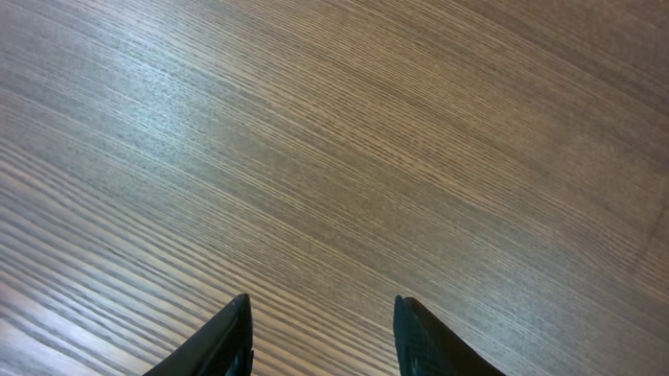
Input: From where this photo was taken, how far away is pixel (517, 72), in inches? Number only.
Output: 11.3
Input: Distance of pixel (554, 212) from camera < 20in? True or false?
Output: true
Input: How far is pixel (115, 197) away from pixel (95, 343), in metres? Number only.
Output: 0.110
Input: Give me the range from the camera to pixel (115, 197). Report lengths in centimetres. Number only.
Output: 26.3
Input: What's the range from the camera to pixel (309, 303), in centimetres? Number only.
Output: 26.2
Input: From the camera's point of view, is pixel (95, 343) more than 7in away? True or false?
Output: true
